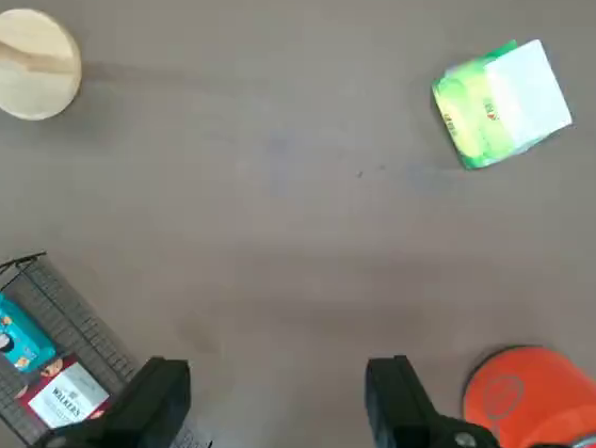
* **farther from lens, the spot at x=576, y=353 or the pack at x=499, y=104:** The spot at x=576, y=353.
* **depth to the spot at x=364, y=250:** 60.0 cm.
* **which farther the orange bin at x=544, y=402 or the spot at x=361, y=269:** The spot at x=361, y=269.
